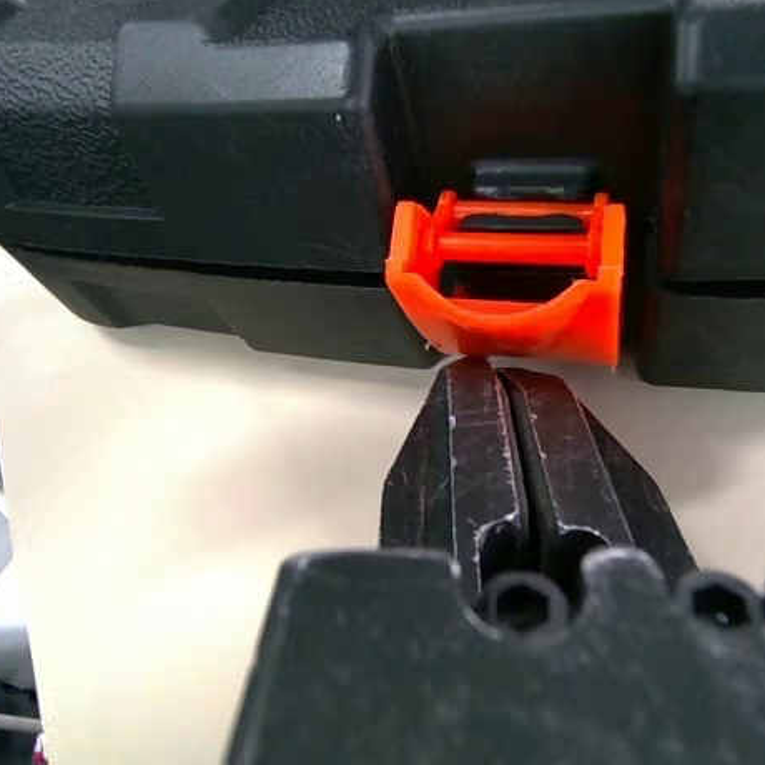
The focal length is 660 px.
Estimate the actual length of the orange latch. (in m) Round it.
about 0.03 m
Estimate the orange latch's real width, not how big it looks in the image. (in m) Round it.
about 0.02 m
